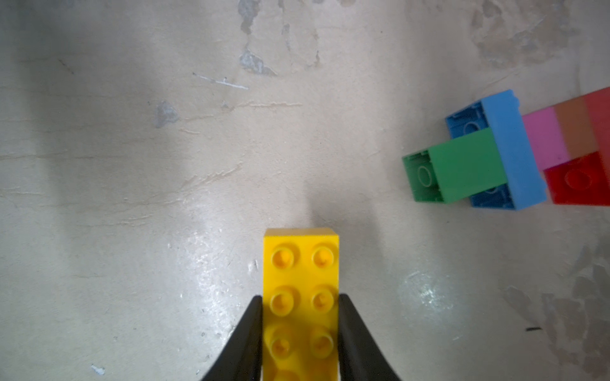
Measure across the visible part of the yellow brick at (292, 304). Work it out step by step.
Real size ≈ 3.0 cm
Opposite edges: (263, 304), (336, 304)
Size in pixels = 336 - 263 = 73 px
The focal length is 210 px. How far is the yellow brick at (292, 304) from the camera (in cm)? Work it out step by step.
Distance from the camera = focal length * real size / size in pixels = 210 * 3.0 / 73 = 8.6 cm
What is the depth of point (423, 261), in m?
0.152
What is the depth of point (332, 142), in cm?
15.3
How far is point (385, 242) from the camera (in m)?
0.152
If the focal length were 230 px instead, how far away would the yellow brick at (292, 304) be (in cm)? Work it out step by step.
Distance from the camera = focal length * real size / size in pixels = 230 * 3.0 / 73 = 9.5 cm
